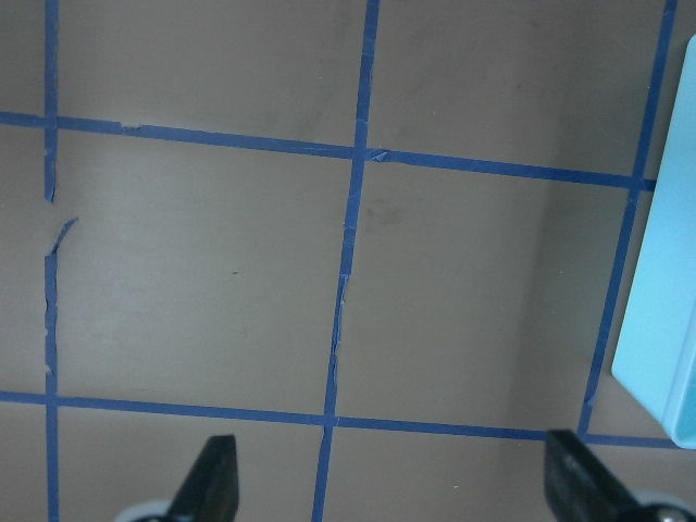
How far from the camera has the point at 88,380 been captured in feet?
1.457

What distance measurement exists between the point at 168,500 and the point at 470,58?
0.478m

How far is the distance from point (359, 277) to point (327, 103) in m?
0.147

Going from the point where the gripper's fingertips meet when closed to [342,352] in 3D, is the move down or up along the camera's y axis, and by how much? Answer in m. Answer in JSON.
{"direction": "down", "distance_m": 0.025}

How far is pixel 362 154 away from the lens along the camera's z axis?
41.5cm

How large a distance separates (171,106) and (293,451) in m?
0.321

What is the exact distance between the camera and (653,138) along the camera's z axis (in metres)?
0.423

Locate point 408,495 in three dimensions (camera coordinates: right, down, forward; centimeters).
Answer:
(5.2, 22.8, 48.2)

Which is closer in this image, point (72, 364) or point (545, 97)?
point (545, 97)

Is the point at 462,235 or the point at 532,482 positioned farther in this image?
the point at 532,482

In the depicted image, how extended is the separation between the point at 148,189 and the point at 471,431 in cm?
35.9

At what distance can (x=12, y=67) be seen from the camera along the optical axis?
0.389m

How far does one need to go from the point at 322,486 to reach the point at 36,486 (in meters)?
0.265

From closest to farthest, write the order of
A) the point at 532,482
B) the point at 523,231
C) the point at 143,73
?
the point at 143,73
the point at 523,231
the point at 532,482

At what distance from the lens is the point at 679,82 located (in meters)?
0.414

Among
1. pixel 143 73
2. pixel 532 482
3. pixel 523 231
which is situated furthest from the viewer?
pixel 532 482

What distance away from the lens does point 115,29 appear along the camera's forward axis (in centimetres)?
38.7

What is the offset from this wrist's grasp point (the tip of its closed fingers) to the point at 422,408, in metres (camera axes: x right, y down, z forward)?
(0.052, 0.079, 0.305)

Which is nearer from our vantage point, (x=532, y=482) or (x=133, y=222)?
(x=133, y=222)

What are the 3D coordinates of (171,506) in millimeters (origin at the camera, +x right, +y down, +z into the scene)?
(-41, 55, 111)

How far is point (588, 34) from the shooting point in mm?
404

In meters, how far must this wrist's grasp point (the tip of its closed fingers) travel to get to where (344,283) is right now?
0.281

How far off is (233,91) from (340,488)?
14.56 inches

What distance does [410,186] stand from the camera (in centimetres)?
42.2

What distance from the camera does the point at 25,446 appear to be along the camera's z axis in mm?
454

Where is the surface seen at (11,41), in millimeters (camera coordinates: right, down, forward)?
(-266, -167, 386)

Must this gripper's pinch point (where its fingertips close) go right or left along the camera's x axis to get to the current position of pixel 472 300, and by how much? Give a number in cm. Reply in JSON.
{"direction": "right", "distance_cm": 9.4}
